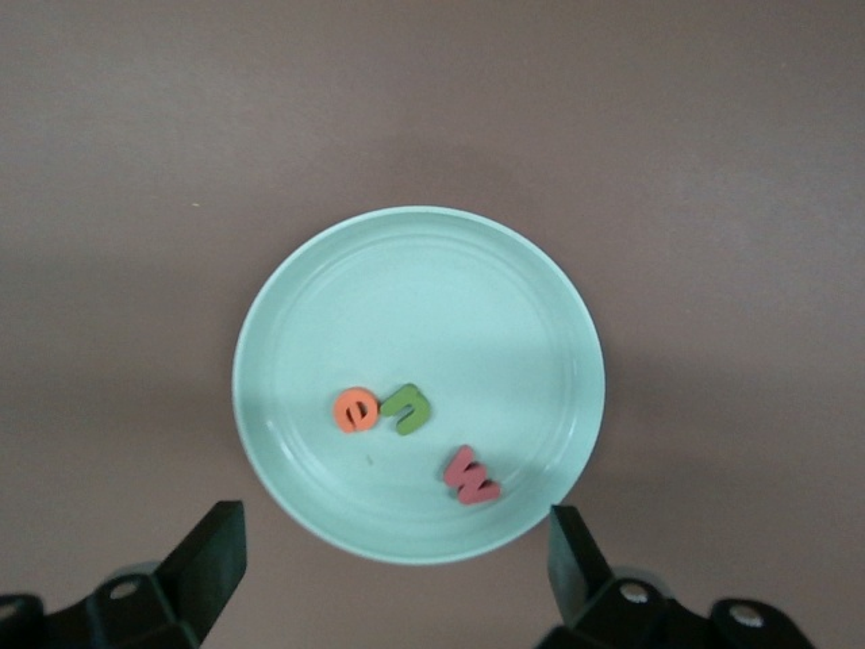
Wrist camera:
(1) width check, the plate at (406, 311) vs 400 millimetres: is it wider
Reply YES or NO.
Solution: NO
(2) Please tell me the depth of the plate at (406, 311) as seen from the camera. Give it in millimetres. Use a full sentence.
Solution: The distance between the camera and the plate at (406, 311) comes out to 291 millimetres.
